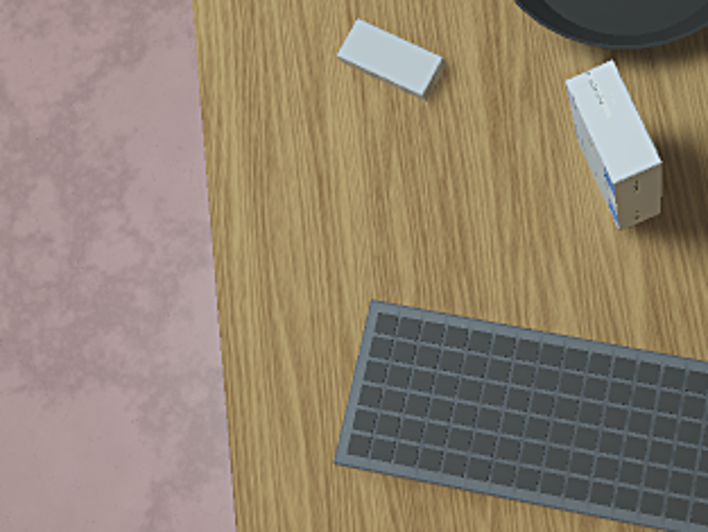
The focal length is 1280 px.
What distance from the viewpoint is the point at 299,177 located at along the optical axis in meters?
1.073

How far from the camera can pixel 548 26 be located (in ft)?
3.286

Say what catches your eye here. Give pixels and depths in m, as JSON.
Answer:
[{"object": "block", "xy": [392, 59], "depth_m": 1.053}, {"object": "keyboard", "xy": [582, 426], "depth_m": 0.968}]

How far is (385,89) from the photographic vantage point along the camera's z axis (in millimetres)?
1071

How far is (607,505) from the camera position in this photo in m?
0.953

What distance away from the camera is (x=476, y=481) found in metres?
0.982

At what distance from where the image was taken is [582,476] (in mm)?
964

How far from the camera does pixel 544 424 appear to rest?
0.975 m

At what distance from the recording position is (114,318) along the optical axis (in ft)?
6.174

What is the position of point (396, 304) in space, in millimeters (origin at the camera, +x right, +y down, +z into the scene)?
(35, 31, 1022)
